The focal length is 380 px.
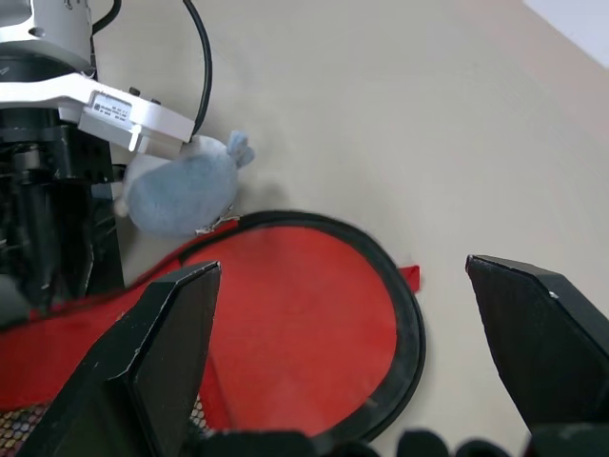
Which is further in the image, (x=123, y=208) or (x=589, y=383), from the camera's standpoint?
(x=123, y=208)

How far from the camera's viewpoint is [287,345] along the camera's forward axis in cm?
25.6

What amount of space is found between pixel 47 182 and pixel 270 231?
15.4 cm

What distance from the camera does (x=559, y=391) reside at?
6.6 cm

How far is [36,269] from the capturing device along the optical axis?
195 millimetres

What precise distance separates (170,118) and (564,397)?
195 mm

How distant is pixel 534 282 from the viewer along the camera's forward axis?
0.243 feet

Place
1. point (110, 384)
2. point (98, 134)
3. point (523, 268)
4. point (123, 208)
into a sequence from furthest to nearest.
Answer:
point (123, 208)
point (98, 134)
point (523, 268)
point (110, 384)

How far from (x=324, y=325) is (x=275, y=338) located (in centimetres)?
3.6

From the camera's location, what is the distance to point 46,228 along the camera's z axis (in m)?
0.20

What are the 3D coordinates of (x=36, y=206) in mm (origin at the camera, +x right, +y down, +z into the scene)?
(-137, -12, 194)

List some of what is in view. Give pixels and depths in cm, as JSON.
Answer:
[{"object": "soft pale wad", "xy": [180, 190], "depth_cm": 25.4}]

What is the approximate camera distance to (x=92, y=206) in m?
0.23

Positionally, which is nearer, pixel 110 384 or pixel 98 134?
pixel 110 384

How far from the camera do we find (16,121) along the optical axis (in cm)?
18.5

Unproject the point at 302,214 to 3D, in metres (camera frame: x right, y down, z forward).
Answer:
(0.002, -0.011, 0.314)

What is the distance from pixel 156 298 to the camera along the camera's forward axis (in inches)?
2.88
